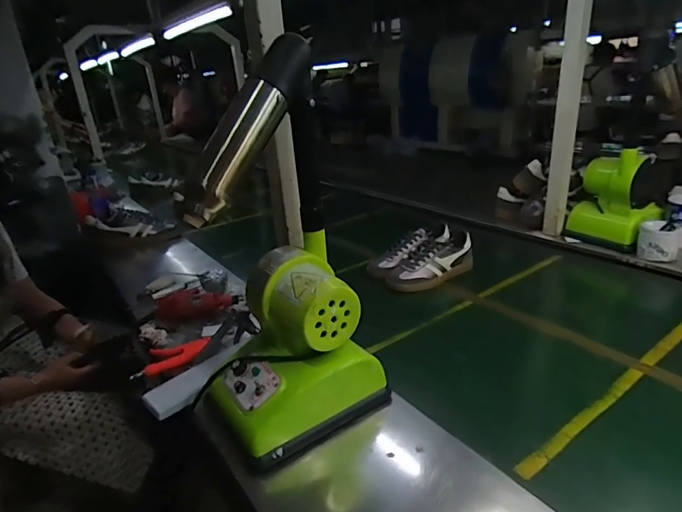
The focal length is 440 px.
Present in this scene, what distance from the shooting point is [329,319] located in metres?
0.603

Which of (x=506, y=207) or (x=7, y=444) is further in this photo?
(x=506, y=207)

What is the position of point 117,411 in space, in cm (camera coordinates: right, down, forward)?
(-48.8, 33.8, 96.7)

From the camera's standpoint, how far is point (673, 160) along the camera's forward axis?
1.726 m

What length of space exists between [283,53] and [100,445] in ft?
2.878

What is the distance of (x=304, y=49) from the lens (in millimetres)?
575

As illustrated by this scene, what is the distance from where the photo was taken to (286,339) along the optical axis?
0.652 m

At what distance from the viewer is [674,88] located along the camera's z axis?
1053 mm

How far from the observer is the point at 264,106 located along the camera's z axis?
1.791ft

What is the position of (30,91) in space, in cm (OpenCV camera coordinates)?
(-92.9, -49.0, 132.3)

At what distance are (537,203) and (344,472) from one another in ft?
3.116

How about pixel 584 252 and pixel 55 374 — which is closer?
pixel 55 374

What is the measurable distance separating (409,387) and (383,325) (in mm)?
237

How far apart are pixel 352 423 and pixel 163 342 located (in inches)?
16.77

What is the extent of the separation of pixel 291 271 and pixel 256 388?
0.168 meters

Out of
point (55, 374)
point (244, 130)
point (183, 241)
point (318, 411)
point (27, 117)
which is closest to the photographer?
point (244, 130)

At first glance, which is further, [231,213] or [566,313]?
[231,213]

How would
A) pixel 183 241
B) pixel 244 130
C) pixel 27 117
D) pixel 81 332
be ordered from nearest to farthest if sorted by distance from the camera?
pixel 244 130, pixel 81 332, pixel 27 117, pixel 183 241

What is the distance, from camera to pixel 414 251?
1.121 m

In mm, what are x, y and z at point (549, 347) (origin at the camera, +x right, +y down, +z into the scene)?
(678, 298, 1436)

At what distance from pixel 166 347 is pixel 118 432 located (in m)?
0.264

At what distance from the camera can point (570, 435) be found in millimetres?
629

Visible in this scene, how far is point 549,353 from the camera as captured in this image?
4.739 ft
